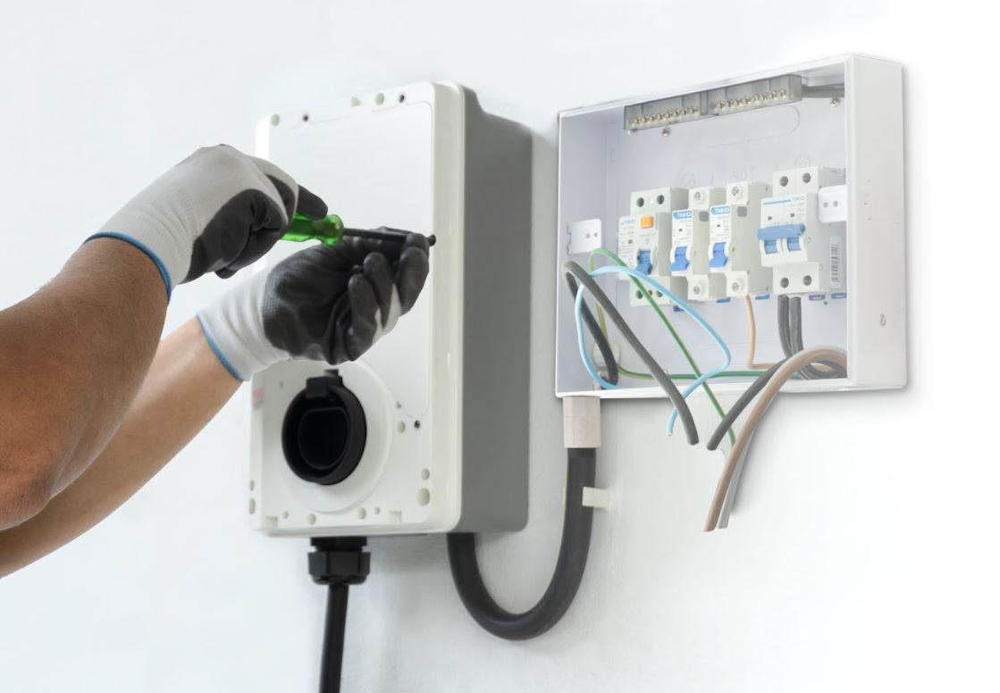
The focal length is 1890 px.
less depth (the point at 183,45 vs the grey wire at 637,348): grey wire at 637,348
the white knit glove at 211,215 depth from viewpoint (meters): 1.1
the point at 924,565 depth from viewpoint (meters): 1.1
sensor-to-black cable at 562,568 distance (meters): 1.3
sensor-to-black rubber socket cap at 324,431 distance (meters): 1.3
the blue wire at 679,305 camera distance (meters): 1.2
